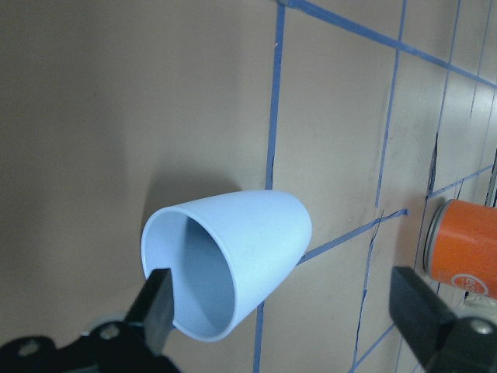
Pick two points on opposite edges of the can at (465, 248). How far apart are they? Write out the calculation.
Actual size ≈ 17.3 cm
Endpoints: (457, 287), (476, 204)
Apparent size = √((476 − 457)² + (287 − 204)²) = 85 px
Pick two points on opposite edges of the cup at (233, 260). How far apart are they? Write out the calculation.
Actual size ≈ 7.6 cm
Endpoints: (180, 204), (267, 295)
Apparent size = √((267 − 180)² + (295 − 204)²) = 126 px
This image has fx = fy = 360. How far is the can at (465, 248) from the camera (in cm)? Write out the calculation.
Depth = focal length × actual size ÷ apparent size = 360 × 17.3 ÷ 85 = 73.3 cm
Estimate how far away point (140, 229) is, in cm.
23.1
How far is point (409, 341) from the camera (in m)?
0.126
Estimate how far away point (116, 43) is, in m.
0.198
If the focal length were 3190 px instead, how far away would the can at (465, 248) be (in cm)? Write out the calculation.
Depth = focal length × actual size ÷ apparent size = 3190 × 17.3 ÷ 85 = 649.3 cm
